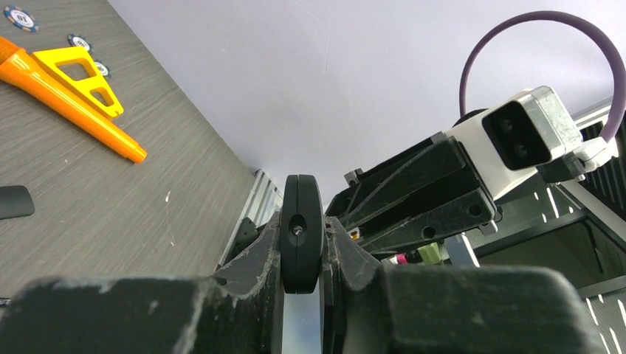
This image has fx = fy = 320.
For this image, determine the depth of pixel (469, 280). 34 mm
For this image, determine the depth of pixel (303, 225). 101 mm
For this image, determine the depth of pixel (222, 300). 40 mm
For this image, determine the depth of pixel (343, 197). 260 mm
